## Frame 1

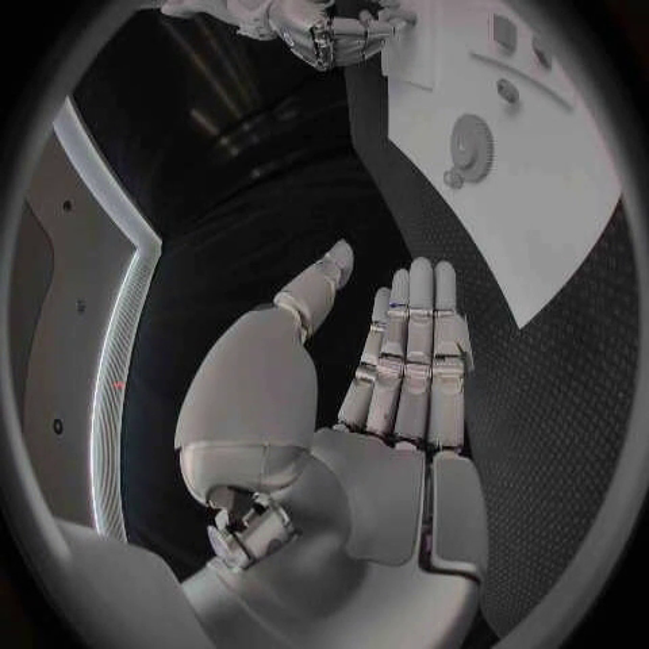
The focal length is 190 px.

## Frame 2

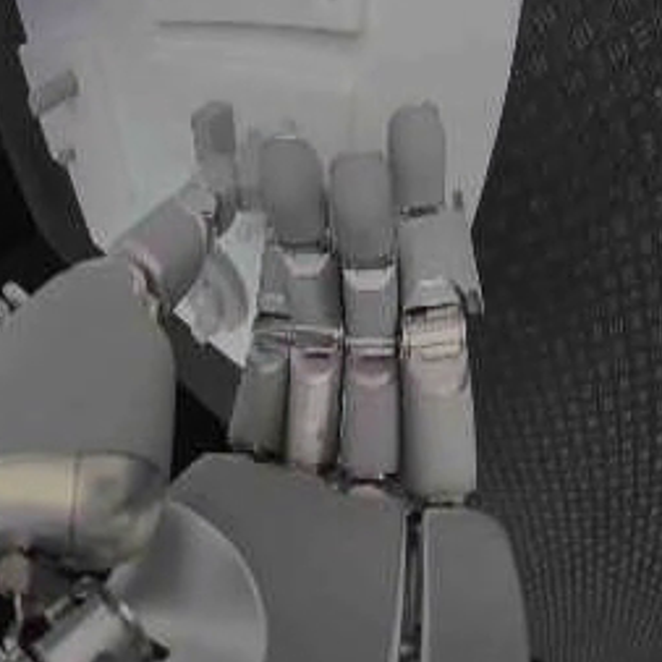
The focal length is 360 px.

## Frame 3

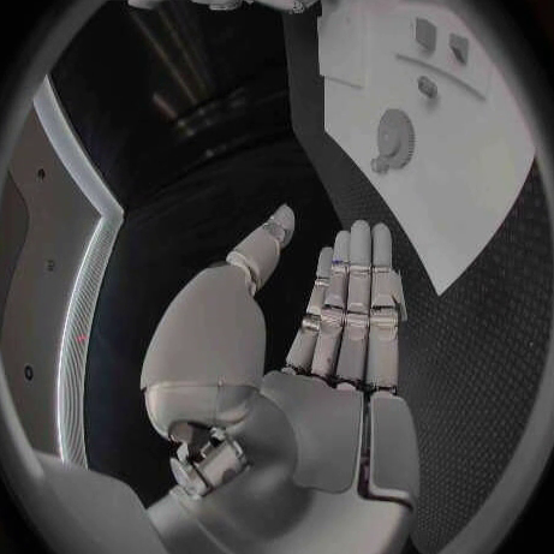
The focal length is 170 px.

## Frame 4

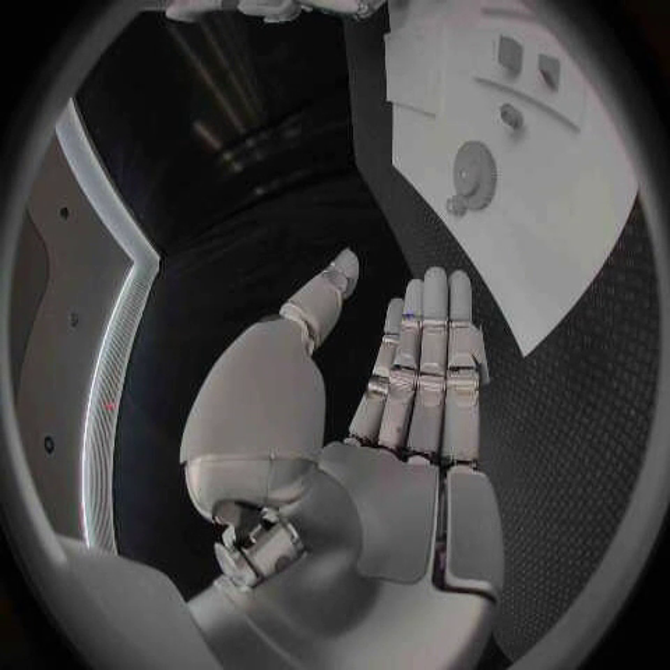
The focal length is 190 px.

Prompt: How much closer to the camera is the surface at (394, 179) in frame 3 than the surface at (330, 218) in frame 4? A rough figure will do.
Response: 83 cm

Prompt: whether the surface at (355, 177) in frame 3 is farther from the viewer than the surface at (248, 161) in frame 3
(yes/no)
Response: No

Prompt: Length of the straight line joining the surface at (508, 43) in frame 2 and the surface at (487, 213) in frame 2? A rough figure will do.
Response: Around 6 cm

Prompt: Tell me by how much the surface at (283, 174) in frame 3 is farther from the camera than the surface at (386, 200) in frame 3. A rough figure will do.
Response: Around 80 cm

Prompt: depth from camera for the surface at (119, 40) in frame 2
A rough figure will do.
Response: Around 15 cm

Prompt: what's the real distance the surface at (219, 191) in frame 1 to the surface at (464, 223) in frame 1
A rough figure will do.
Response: Around 146 cm

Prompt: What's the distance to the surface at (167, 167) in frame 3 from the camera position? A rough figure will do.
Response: Around 104 cm

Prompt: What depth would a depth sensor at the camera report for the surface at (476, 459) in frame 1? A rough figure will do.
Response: Around 23 cm

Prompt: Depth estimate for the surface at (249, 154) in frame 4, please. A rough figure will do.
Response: Around 88 cm

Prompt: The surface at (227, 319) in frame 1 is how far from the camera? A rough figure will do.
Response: Around 79 cm

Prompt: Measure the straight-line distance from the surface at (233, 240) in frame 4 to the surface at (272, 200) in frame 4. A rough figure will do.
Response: Around 36 cm

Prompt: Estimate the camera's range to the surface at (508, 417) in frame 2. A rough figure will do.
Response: Around 20 cm

